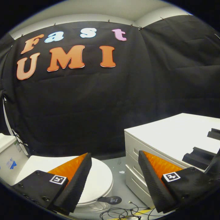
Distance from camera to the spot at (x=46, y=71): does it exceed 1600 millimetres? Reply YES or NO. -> NO
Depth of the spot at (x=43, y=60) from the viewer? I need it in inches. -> 31.1
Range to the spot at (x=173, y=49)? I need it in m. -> 0.823
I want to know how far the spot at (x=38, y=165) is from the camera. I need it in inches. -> 13.9
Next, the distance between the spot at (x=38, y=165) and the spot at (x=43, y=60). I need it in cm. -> 111.2
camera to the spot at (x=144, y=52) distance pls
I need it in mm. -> 1089
